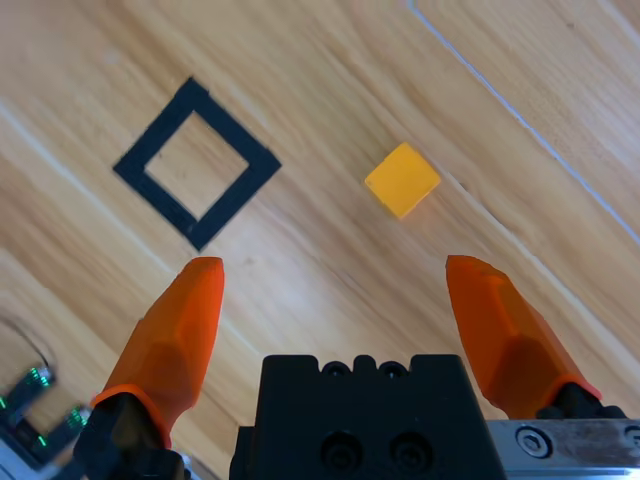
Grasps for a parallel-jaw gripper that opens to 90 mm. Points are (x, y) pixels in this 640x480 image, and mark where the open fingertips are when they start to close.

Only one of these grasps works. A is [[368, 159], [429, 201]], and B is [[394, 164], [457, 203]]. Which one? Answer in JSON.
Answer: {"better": "A", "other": "finger_hits_object"}

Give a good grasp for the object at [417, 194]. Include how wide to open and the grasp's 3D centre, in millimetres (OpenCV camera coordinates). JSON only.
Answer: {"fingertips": [[369, 154], [424, 210]], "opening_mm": 61, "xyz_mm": [60, -51, 303]}

